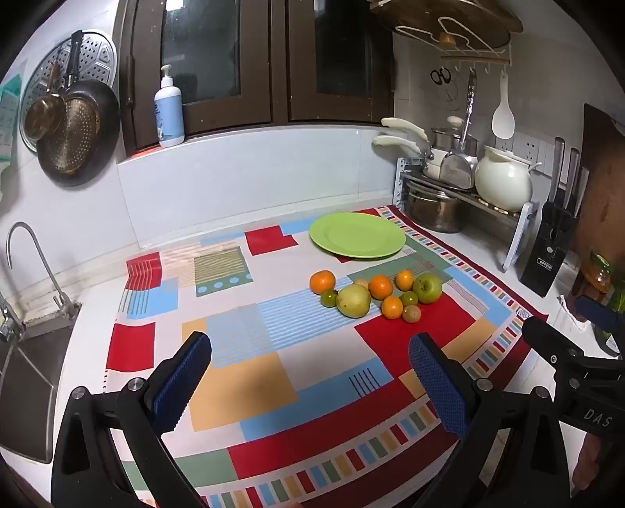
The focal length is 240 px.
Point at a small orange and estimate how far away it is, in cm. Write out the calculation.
Location: (391, 306)
Edge pixels: (389, 319), (395, 296)
Apparent size = sqrt((395 - 389)^2 + (319 - 296)^2) = 24 px
Physical size: about 3.4 cm
Depth = focal length * physical size / apparent size = 240 * 3.4 / 24 = 34.0 cm
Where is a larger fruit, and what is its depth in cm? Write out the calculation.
Location: (352, 299)
Edge pixels: (336, 298), (370, 302)
Apparent size = sqrt((370 - 336)^2 + (302 - 298)^2) = 34 px
Physical size: about 4.8 cm
Depth = focal length * physical size / apparent size = 240 * 4.8 / 34 = 33.9 cm
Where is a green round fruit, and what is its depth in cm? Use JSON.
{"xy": [409, 299], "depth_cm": 34.2}
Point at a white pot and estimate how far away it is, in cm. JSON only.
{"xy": [502, 175], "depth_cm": 35.4}
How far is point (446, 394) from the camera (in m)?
0.066
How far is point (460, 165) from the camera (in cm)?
45.6
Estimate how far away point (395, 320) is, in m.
0.336
